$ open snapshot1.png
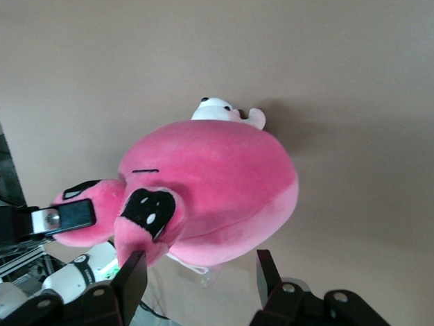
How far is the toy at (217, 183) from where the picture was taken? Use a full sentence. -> The depth at the toy at (217, 183) is 22.6 cm.
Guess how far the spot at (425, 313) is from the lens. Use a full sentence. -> The distance from the camera to the spot at (425, 313) is 50.5 cm.
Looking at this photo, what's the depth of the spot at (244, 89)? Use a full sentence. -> The spot at (244, 89) has a depth from the camera of 56.8 cm.
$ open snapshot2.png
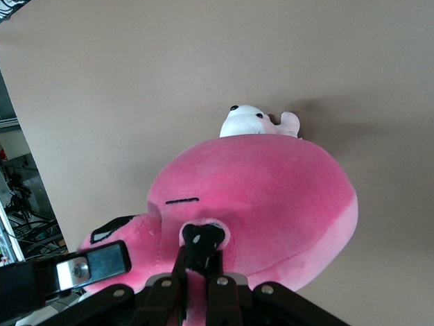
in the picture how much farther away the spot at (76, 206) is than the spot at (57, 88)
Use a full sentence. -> From the camera, the spot at (76, 206) is more distant than the spot at (57, 88) by 24.1 cm.
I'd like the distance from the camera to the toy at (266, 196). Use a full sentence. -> The toy at (266, 196) has a depth from the camera of 21.0 cm.
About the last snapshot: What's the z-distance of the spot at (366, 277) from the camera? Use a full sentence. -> Relative to the camera, the spot at (366, 277) sits at a depth of 53.4 cm.
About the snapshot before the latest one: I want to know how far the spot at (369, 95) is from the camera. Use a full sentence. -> The spot at (369, 95) lies at roughly 45.0 cm from the camera.
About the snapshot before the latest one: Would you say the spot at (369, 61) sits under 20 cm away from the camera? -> No.
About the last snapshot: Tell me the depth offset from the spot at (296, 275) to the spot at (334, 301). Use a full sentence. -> From the camera, the spot at (334, 301) is more distant than the spot at (296, 275) by 38.9 cm.
